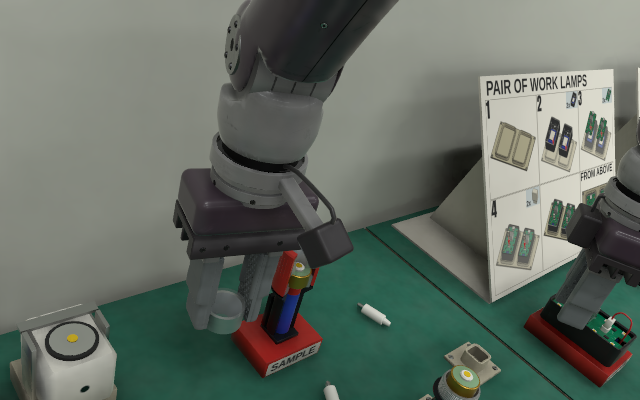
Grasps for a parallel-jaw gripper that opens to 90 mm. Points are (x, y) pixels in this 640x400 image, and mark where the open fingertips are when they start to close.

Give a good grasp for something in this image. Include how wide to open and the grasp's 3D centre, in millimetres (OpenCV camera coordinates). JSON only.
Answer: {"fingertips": [[367, 327], [378, 308]], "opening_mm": 41, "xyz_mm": [64, 141, 693]}

